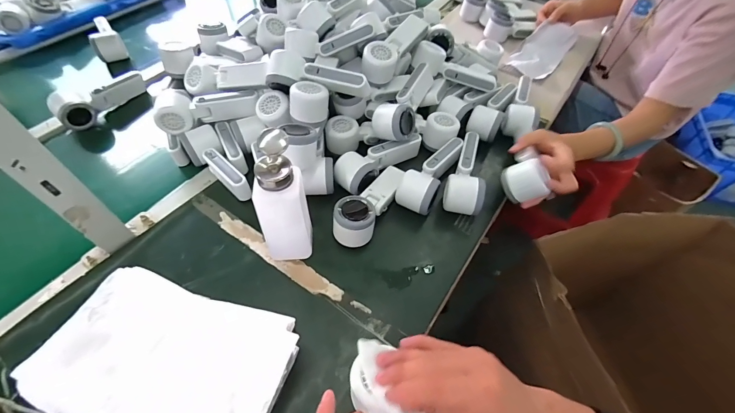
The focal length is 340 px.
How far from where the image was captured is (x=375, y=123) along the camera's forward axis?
560 millimetres

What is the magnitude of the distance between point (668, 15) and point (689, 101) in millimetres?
175

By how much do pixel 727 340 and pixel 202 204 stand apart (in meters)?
1.228

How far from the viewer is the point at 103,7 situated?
87.5 cm

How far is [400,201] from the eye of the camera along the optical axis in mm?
523

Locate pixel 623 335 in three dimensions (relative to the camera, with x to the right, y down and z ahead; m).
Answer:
(0.798, 0.401, 1.061)

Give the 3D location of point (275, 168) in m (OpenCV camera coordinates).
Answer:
(-0.101, -0.042, 0.374)

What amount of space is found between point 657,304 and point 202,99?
1.233 metres

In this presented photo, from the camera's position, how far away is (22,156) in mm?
342

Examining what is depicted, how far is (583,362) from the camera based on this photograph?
0.553m

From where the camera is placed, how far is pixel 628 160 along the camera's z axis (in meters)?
0.975

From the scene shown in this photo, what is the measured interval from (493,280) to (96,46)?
1343 mm

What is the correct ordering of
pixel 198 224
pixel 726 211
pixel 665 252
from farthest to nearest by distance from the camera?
1. pixel 726 211
2. pixel 665 252
3. pixel 198 224

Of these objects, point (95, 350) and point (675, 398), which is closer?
point (95, 350)

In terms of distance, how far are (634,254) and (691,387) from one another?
43.2 centimetres

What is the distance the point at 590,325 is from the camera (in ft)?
3.717

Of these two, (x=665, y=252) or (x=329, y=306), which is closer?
(x=329, y=306)

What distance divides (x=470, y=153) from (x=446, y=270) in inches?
8.05

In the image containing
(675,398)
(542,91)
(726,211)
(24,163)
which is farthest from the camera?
(726,211)

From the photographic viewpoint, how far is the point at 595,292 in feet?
3.546

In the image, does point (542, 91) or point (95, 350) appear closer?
point (95, 350)

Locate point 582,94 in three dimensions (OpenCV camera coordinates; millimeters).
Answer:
(552, -288, 873)

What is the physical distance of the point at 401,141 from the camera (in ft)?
1.821
